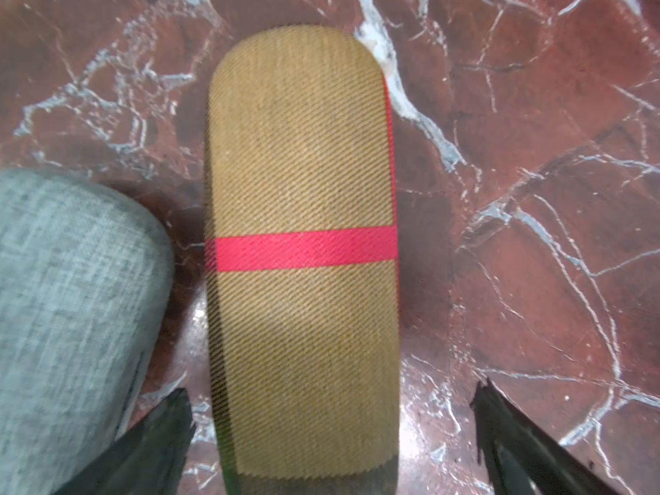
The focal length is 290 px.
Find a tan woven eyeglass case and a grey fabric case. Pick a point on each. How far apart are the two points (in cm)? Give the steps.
Tan woven eyeglass case: at (300, 246), depth ≈ 8.1 cm
Grey fabric case: at (32, 313), depth ≈ 7.5 cm
Difference in the image plane ≈ 7.1 cm
Depth difference = 8.1 - 7.5 = 0.6 cm
Straight-line distance = sqrt(difference in the image plane^2 + depth difference^2) = sqrt(7.1^2 + 0.6^2) = 7.1 cm
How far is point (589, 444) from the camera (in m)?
0.140
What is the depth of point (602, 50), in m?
0.128
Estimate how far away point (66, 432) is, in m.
0.079
